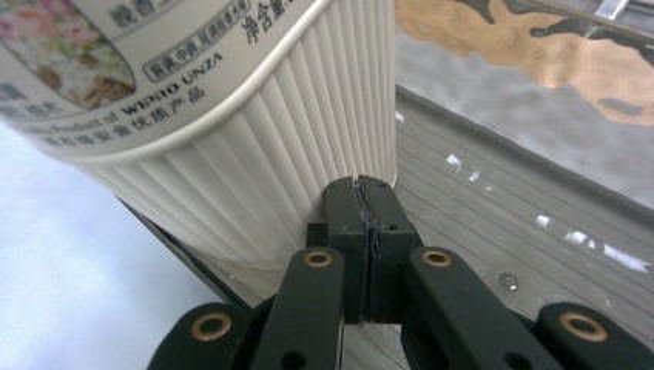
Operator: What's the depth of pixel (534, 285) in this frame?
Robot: 149 mm.
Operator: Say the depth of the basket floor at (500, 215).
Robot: 166 mm.
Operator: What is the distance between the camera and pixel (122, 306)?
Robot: 163 mm.
